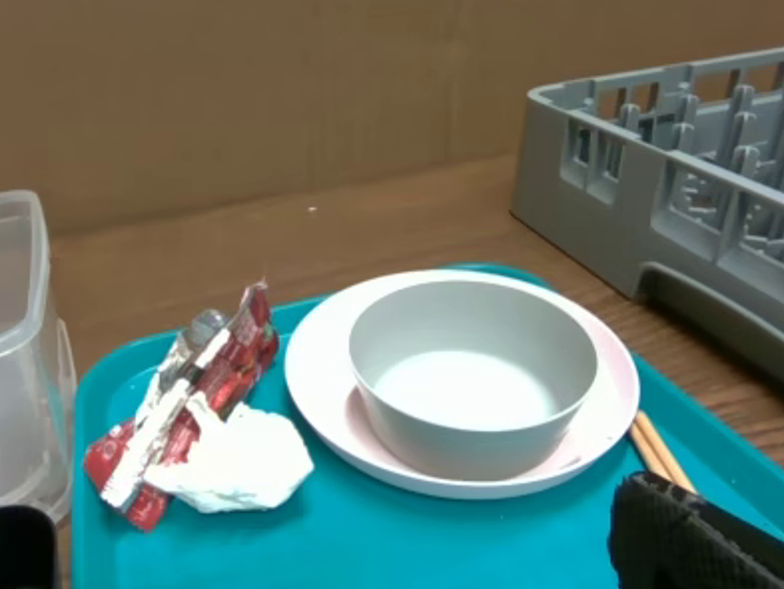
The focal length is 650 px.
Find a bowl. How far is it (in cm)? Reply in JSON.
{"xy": [473, 352], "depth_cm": 37.6}
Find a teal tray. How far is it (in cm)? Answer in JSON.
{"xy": [368, 554], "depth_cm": 27.9}
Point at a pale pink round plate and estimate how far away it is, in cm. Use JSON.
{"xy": [318, 366], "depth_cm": 37.0}
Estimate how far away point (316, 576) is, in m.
0.27
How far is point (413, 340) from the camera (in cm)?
37.2
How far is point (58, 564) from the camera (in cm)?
26.1
